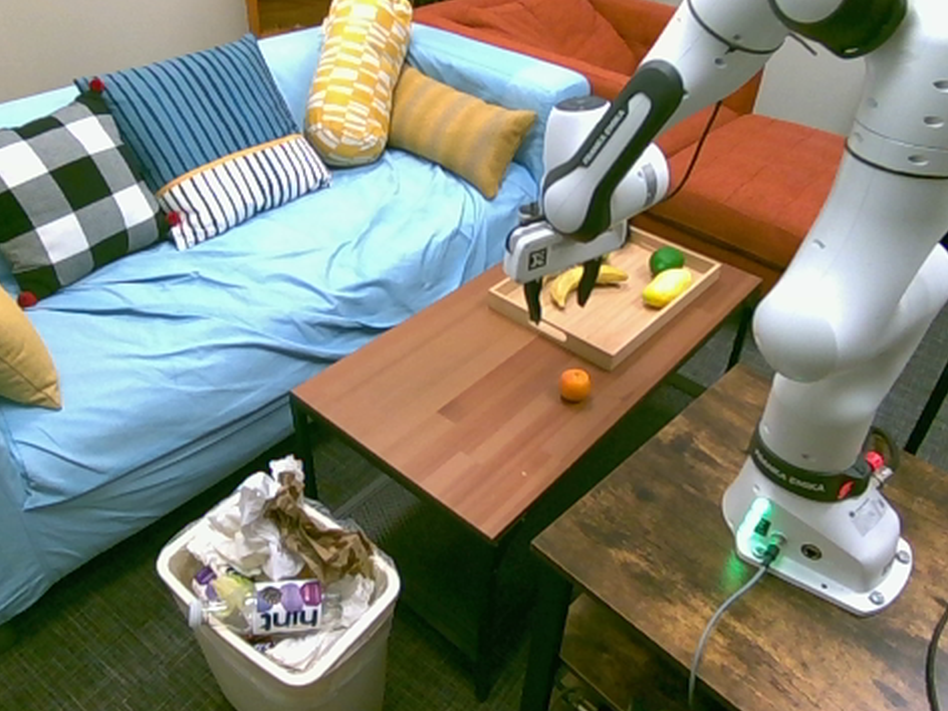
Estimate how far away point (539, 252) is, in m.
1.134
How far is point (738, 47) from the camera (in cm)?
79.9
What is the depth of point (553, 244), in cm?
113.9
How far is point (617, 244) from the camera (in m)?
1.205
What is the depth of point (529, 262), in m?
1.131
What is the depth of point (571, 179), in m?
0.944
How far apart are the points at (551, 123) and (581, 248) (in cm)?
20.8
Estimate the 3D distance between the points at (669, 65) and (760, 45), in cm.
8.8
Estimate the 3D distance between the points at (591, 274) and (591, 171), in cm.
32.5
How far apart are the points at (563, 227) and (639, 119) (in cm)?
17.0
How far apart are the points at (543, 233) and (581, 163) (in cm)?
20.2
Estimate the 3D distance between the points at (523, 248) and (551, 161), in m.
0.126
